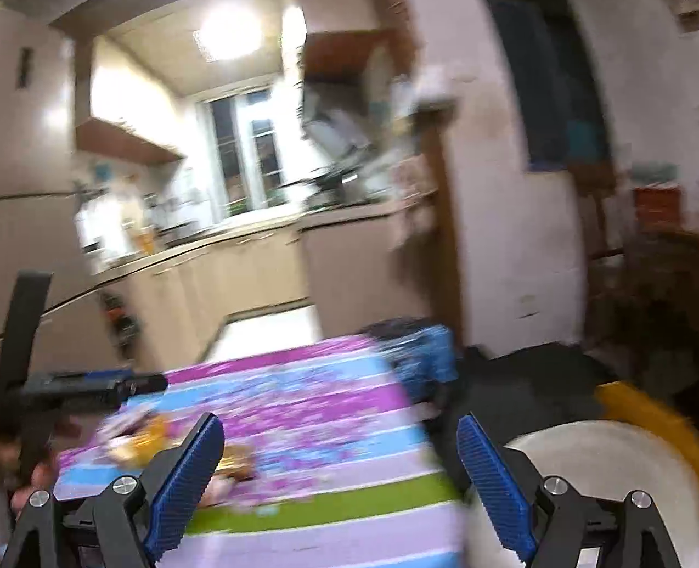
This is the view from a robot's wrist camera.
Determine whether the surface at (206,242) is positioned farther from the camera than the surface at (276,456). Yes or no?
Yes.
whats closer to the camera the surface at (379,196) or the surface at (530,248)
The surface at (530,248).
Of the surface at (513,313) and the surface at (500,473), which is a longer way from the camera?
The surface at (513,313).
Find the distance between the surface at (162,292) and the camera.
1.63 m.
